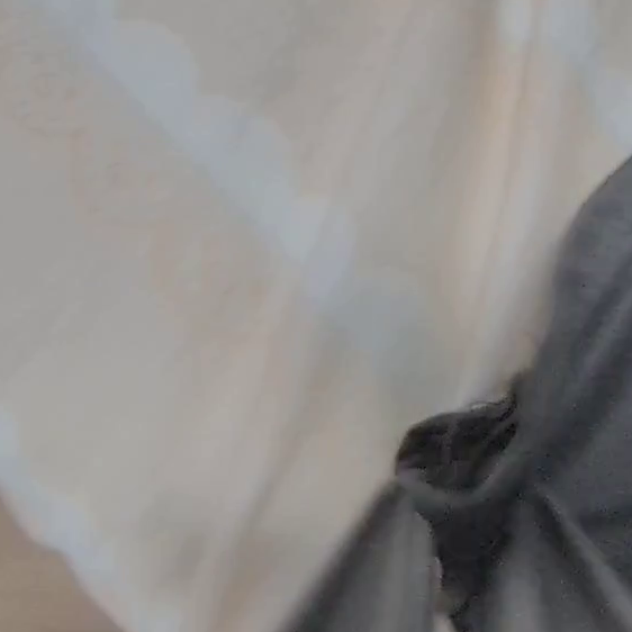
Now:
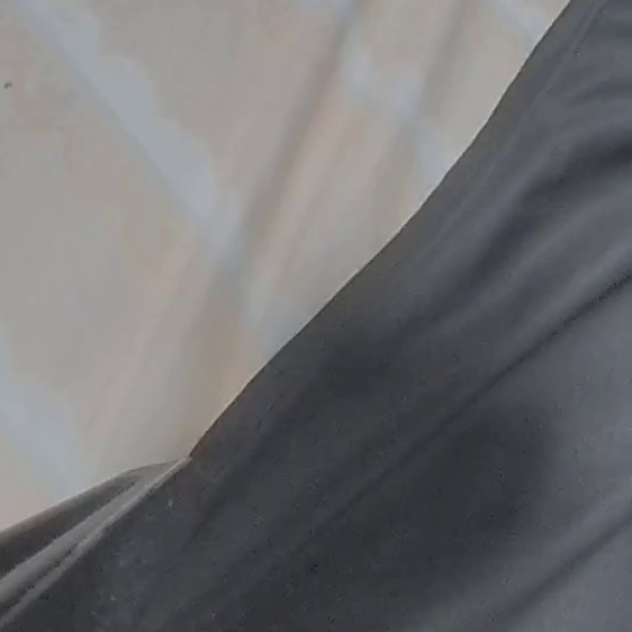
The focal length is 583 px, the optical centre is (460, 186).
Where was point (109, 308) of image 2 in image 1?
[317, 26]
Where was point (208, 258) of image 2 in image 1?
out of view
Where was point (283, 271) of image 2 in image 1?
out of view
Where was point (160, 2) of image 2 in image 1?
out of view
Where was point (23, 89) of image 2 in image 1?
out of view
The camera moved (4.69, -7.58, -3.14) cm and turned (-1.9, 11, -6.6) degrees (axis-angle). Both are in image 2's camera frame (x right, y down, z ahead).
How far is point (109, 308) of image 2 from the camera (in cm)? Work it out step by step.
In image 1: (317, 26)
Lens distortion: too large to triangulate
Estimated depth ≈ 14.3 cm
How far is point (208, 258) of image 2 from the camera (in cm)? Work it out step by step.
In image 1: out of view, so can't triangulate
Estimated depth ≈ 15.7 cm
